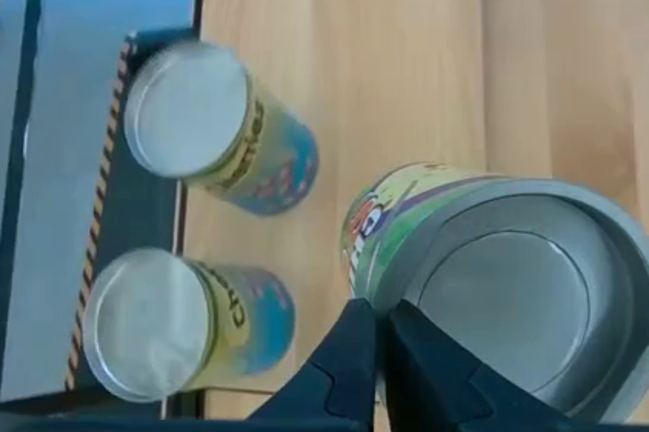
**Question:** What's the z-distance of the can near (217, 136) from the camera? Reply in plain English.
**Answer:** 230 mm from the camera.

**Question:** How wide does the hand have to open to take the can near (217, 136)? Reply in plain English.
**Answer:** Close to 59 mm.

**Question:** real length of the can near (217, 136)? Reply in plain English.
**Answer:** It's 113 mm long.

